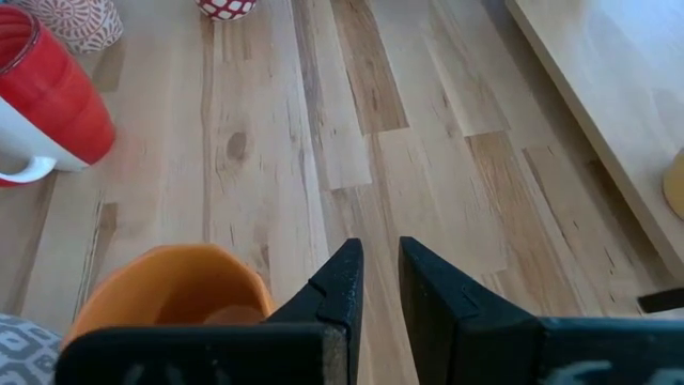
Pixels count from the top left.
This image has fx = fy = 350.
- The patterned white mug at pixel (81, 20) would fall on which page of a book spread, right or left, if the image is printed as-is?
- Left.
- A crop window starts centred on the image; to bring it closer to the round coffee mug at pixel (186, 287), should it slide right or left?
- Left.
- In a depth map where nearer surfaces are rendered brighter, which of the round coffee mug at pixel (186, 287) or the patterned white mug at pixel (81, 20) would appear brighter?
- The round coffee mug.
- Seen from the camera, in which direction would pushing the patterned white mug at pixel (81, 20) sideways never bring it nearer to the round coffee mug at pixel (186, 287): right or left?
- Left.
